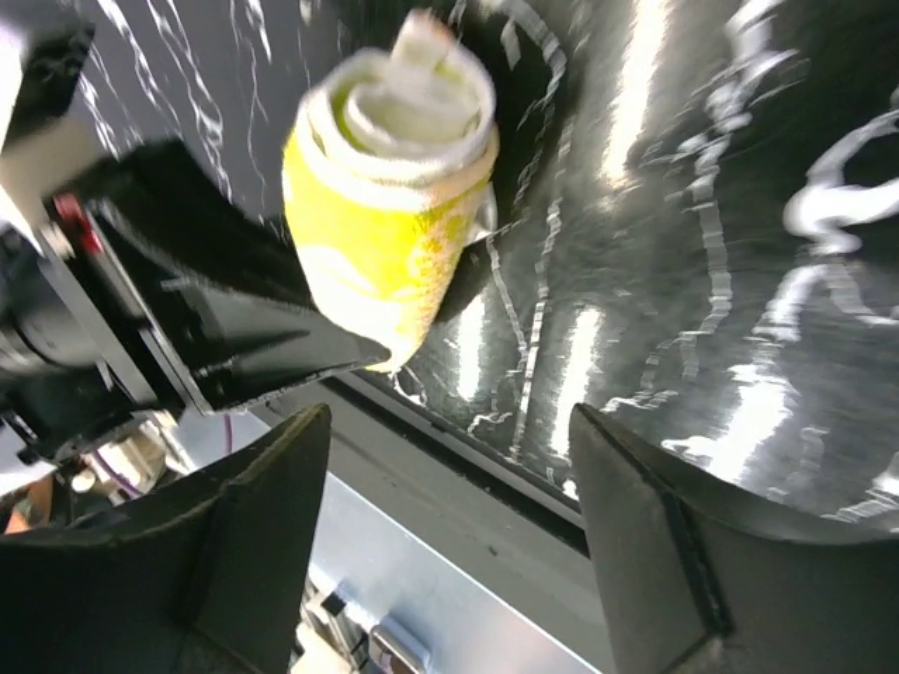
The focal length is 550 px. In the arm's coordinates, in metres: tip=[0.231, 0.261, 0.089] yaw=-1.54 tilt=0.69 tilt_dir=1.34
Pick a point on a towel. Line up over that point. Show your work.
Towel: pixel (391, 148)
Going straight down, the gripper lands at: (586, 285)
Offset right in the image ≈ -0.037 m
Offset up in the image ≈ 0.057 m
Image right, in the arm's axes = (cos(yaw), sin(yaw)) = (cos(-1.54), sin(-1.54)) = (0.031, -1.000)
Image up, in the arm's axes = (-sin(yaw), cos(yaw)) = (1.000, 0.031)
Move = offset right × image right + offset up × image up = -0.037 × (0.031, -1.000) + 0.057 × (1.000, 0.031) = (0.056, 0.039) m
Goal = tip + move = (0.231, 0.261) + (0.056, 0.039) = (0.287, 0.300) m
Distance to move = √(0.056² + 0.039²) = 0.068 m
Already lined up (within 0.02 m)? 0.068 ≥ 0.02, so no
